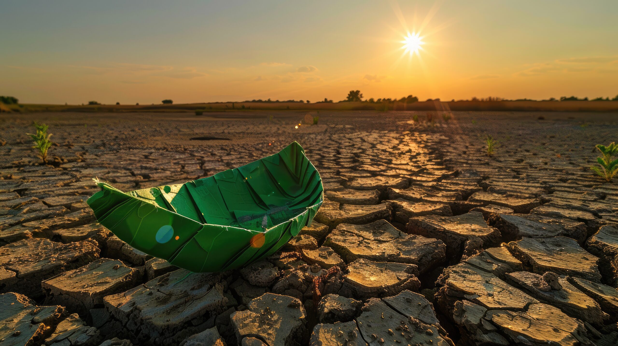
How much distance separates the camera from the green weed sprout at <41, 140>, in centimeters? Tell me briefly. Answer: The green weed sprout at <41, 140> is at a depth of 99.9 cm.
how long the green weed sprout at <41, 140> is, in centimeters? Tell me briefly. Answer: Taking its longest dimension, the green weed sprout at <41, 140> measures about 12.6 cm.
